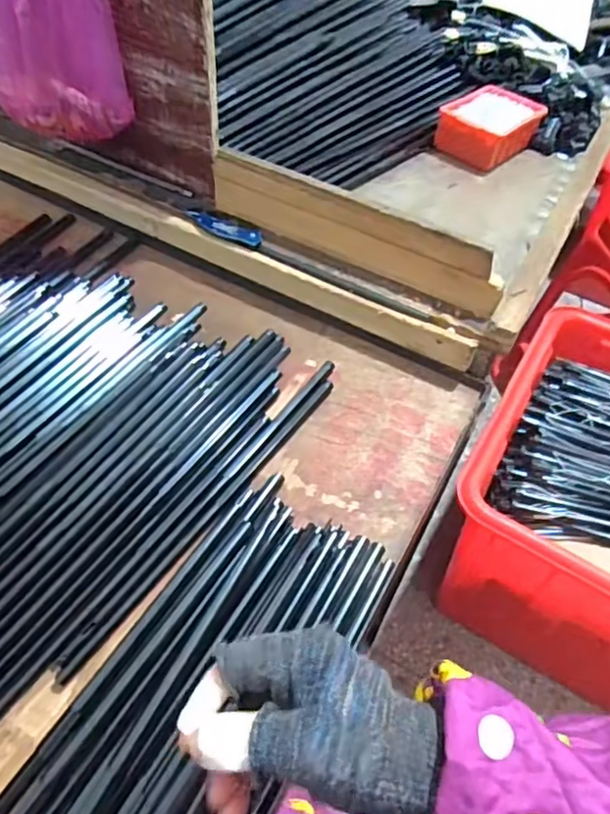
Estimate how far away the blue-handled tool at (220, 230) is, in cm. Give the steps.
Opposite edges: (186, 214), (262, 241)
True size across the line of sight ~ 8.7 cm
Size in the image = sqrt((262 - 186)**2 + (241 - 214)**2) = 81 px
Focal length ~ 610 px
Depth = focal length * true size / size in the image = 610 * 8.7 / 81 = 65.5 cm
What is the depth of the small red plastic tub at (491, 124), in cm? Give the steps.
Opposite edges: (441, 106), (527, 146)
True size across the line of sight ~ 13.1 cm
Size in the image = sqrt((527 - 441)**2 + (146 - 106)**2) = 95 px
Depth = focal length * true size / size in the image = 610 * 13.1 / 95 = 84.1 cm
